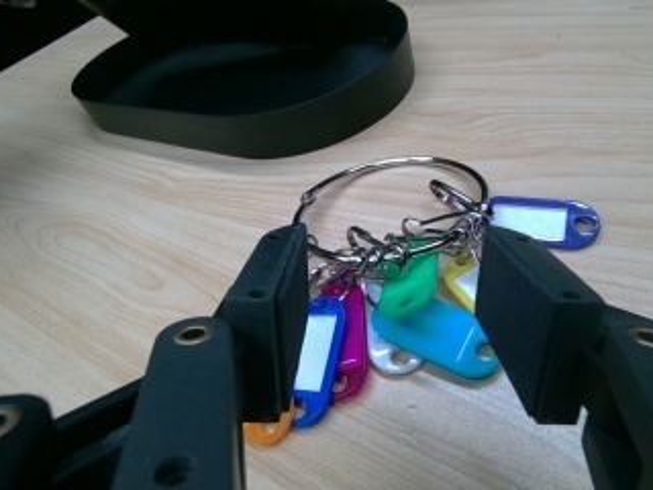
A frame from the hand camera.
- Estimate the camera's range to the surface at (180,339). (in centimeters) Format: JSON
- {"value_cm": 7.1}
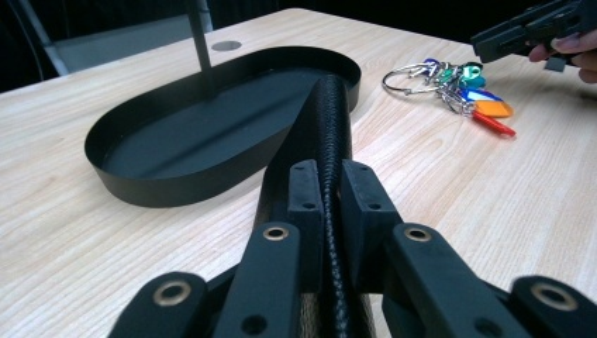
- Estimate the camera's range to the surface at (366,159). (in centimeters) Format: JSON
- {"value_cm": 27.5}
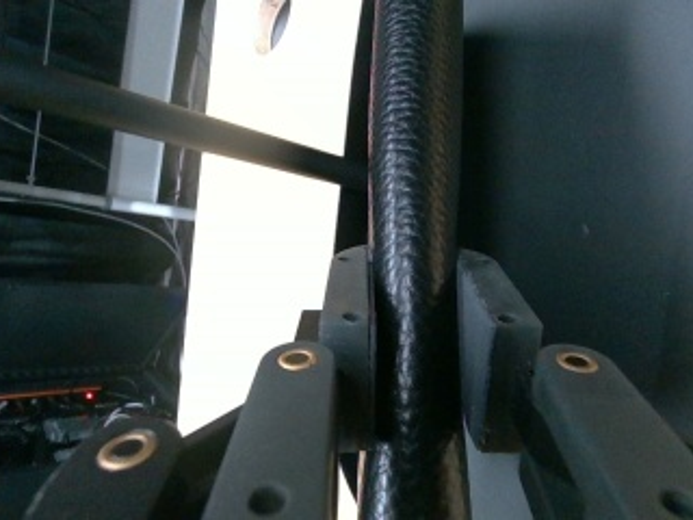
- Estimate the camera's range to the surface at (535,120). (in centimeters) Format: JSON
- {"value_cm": 17.5}
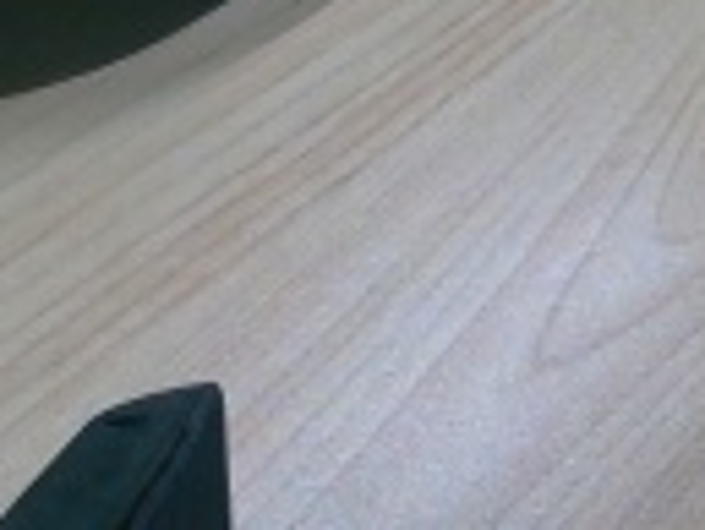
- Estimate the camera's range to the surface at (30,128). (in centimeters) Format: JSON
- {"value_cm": 20.4}
